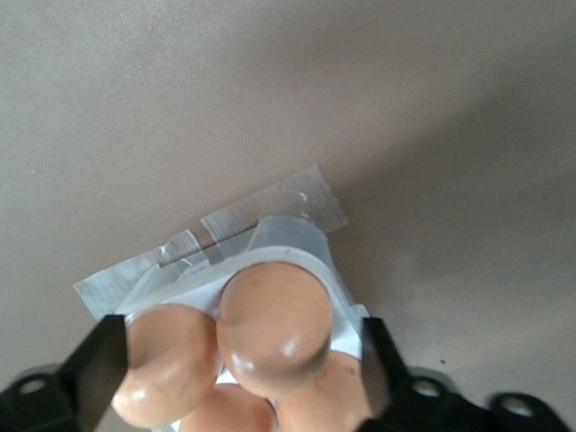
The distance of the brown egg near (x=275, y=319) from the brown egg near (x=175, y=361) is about 4.0 centimetres.
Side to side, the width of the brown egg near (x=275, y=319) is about 3.8 centimetres.
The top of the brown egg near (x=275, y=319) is 6.3 centimetres above the table.
